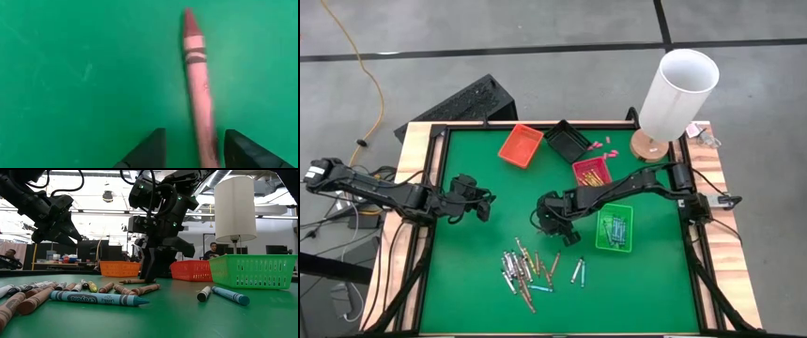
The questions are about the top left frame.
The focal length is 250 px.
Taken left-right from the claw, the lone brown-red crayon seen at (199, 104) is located 0.003 m to the right.
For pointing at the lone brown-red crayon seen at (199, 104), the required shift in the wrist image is up.
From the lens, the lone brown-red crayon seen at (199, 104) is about 0.107 m away.
